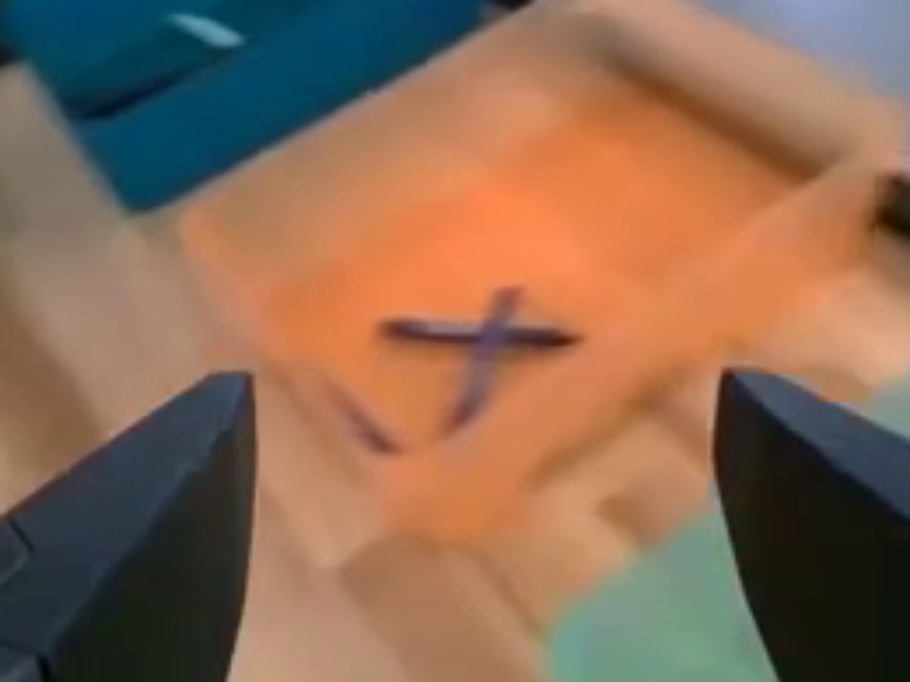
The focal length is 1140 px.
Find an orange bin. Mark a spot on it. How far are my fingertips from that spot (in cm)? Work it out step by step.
Where the fingertips would meet: pixel (504, 414), depth ≈ 10.9 cm
Orange bin: pixel (624, 166), depth ≈ 56.0 cm
Ahead = object depth − fingertip depth = 56.0 − 10.9 = 45.1 cm
Right of the fingertips ≈ 10.3 cm
Down from the fingertips ≈ -4.6 cm
Distance = √(ahead² + right² + down²) = √(45.1² + 10.3² + (-4.6)²) = 46.5 cm
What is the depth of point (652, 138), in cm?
57.0
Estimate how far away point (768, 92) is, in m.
0.518
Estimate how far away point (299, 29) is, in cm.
59.9
